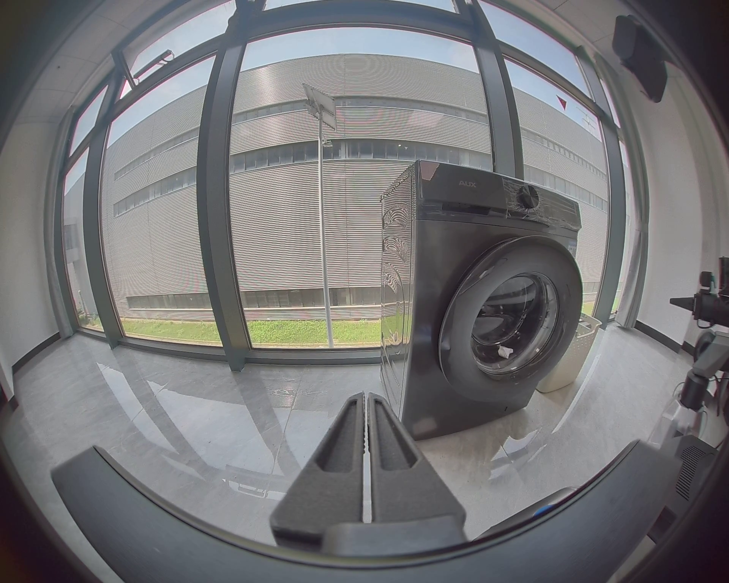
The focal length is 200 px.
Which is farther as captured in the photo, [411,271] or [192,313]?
[192,313]

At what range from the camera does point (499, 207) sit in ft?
1.197

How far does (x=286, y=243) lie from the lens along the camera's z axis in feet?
3.058

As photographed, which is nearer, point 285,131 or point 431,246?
point 431,246

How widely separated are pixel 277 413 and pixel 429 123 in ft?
5.067

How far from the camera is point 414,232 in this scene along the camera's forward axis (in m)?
0.389

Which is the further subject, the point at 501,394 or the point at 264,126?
the point at 264,126

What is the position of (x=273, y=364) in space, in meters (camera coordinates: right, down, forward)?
(-0.507, 0.421, 1.035)

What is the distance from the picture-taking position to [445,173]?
0.347 metres

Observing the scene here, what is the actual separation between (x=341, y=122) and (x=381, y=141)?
0.723 ft

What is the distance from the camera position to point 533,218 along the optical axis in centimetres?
38.1

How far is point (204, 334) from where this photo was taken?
3.453 feet

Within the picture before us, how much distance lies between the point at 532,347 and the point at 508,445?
37.5cm

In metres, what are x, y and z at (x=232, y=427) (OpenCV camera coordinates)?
(-0.526, 0.553, 0.606)

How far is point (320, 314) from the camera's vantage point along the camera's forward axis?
1035 mm

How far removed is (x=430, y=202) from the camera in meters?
0.355

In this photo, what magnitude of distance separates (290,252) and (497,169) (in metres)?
1.181

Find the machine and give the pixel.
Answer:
(486, 296)
